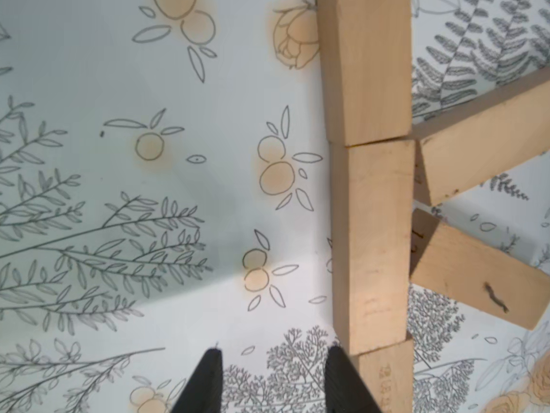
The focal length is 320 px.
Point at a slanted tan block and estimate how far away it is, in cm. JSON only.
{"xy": [461, 268], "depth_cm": 12.5}
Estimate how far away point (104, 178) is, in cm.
10.0
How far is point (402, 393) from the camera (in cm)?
13.3
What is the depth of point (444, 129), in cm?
11.0
